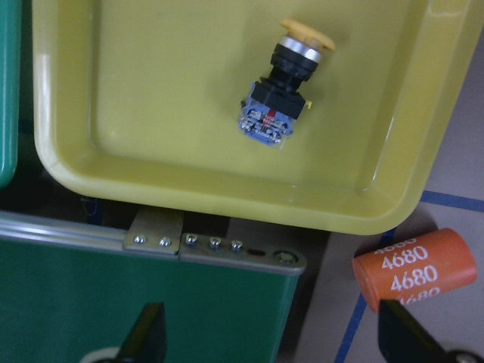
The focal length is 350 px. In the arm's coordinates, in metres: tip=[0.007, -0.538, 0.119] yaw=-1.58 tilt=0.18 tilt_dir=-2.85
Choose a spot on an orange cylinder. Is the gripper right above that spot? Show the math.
Orange cylinder: at (429, 265)
Going straight down, the gripper lands at: (255, 239)
Gap right in the picture ≈ 0.135 m
Gap up in the picture ≈ -0.039 m
Picture right, in the arm's axes = (cos(yaw), sin(yaw)) = (cos(-1.58), sin(-1.58)) = (-0.009, -1.000)
Picture up, in the arm's axes = (-sin(yaw), cos(yaw)) = (1.000, -0.009)
Move = gap right × picture right + gap up × picture up = 0.135 × (-0.009, -1.000) + (-0.039) × (1.000, -0.009) = (-0.040, -0.135) m
New position = tip + move = (0.007, -0.538) + (-0.040, -0.135) = (-0.033, -0.673) m
Length of the move = √((-0.040)² + (-0.135)²) = 0.141 m
Lined up (within 0.02 m)? 0.141 ≥ 0.02, so no
